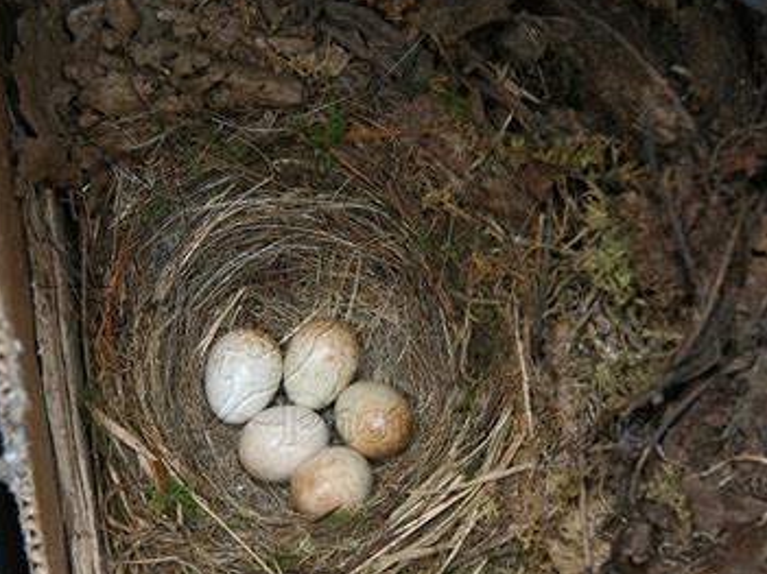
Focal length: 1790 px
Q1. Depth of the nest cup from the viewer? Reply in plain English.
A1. About 39.0 centimeters from the camera.

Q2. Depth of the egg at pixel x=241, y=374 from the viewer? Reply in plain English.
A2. About 37.5 centimeters from the camera.

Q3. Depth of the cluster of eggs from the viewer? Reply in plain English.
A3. About 37.7 centimeters from the camera.

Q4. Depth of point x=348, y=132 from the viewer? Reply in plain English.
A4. About 34.7 centimeters from the camera.

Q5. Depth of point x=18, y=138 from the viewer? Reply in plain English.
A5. About 31.6 centimeters from the camera.

